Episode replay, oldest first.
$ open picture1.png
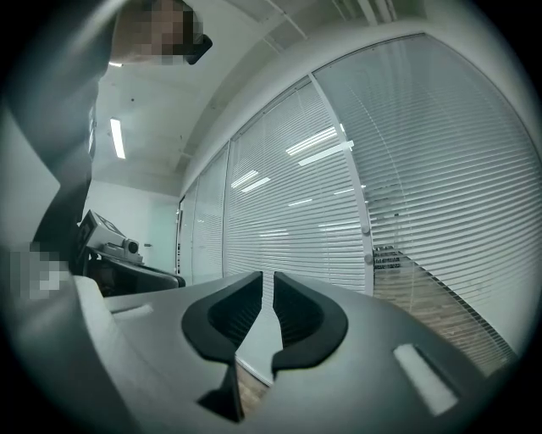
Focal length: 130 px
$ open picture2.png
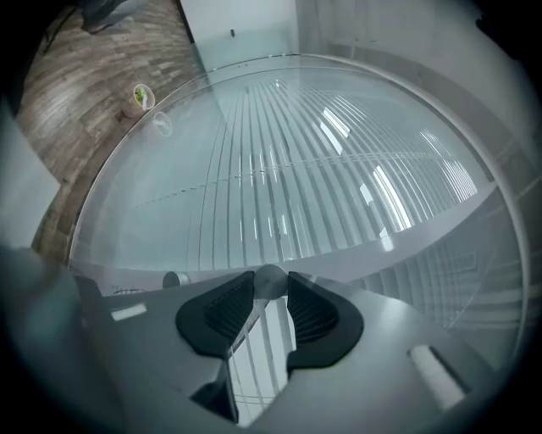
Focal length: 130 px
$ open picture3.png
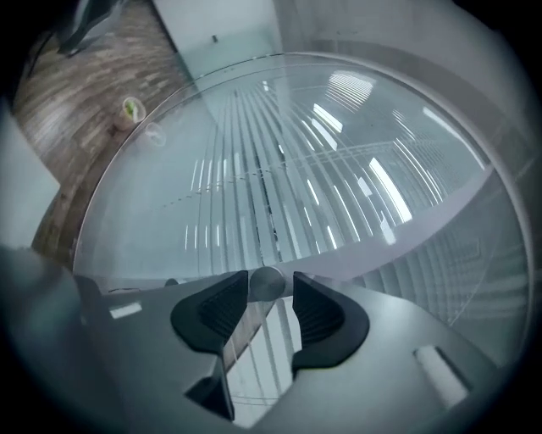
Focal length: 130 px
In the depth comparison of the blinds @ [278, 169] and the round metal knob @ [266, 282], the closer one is the round metal knob.
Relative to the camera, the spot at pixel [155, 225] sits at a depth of 20.3 cm.
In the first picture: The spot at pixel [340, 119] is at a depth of 47.4 cm.
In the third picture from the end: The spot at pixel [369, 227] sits 37.2 cm from the camera.
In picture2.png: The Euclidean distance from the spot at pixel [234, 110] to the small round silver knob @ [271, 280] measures 47.4 cm.
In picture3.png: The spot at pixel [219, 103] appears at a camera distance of 40.8 cm.
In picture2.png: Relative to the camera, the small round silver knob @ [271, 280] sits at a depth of 9.9 cm.
